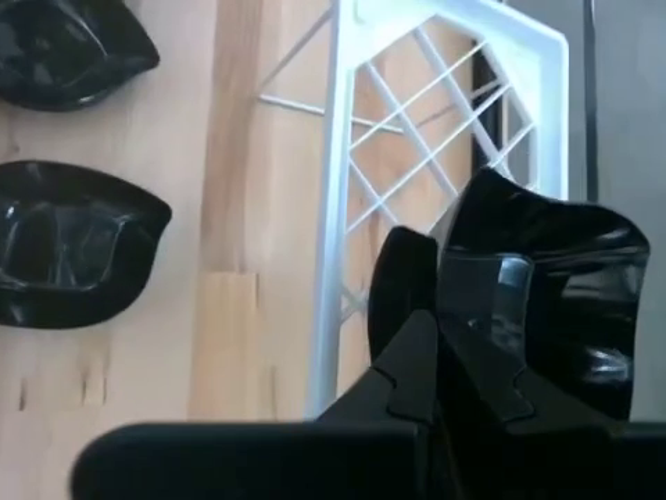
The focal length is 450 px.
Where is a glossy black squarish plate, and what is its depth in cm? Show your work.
Location: (56, 228)
Opposite edges: (59, 164), (59, 328)
Apparent size = 328 - 164 = 164 px
Physical size ≈ 8.8 cm
Depth = focal length * physical size / apparent size = 450 * 8.8 / 164 = 24.1 cm
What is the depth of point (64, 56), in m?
0.244
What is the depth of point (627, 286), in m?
0.142
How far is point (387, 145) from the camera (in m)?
0.372
